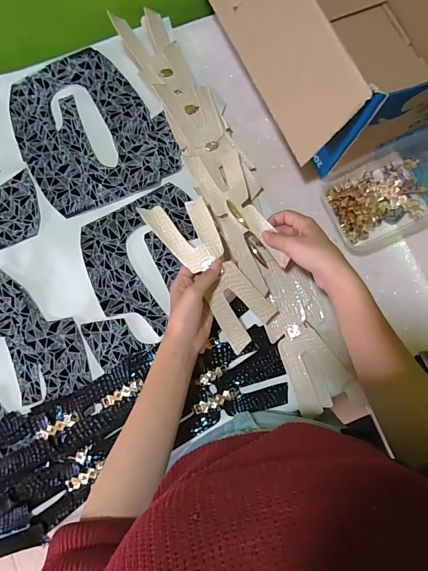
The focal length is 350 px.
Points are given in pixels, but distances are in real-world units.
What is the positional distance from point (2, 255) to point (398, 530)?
51.5cm

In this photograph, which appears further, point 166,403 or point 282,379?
point 282,379

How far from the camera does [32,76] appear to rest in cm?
53.0

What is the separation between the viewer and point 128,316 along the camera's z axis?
1.599 feet

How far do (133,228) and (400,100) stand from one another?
35.3 cm

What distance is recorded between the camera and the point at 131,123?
0.53 meters

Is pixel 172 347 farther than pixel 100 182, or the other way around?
pixel 100 182

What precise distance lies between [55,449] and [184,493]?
1.031 feet

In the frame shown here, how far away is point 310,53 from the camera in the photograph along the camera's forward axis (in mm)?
391

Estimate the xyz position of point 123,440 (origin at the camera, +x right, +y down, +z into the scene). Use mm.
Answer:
(-93, 159, 365)

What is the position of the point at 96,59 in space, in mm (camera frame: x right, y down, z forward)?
(-179, -345, 540)

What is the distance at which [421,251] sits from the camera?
508 millimetres

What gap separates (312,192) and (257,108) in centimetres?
15.8

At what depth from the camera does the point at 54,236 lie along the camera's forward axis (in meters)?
0.49

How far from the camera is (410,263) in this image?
1.670 ft

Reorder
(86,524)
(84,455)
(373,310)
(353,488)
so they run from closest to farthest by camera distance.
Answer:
1. (353,488)
2. (86,524)
3. (373,310)
4. (84,455)

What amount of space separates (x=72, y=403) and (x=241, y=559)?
0.36 m

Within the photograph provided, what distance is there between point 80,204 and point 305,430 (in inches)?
16.18

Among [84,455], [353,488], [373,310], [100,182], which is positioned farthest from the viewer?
[100,182]

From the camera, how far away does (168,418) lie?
38.4 centimetres

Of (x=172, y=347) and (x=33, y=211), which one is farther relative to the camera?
(x=33, y=211)

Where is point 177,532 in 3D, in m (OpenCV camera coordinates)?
(-0.020, 0.134, 0.192)

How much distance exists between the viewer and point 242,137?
55.1 centimetres
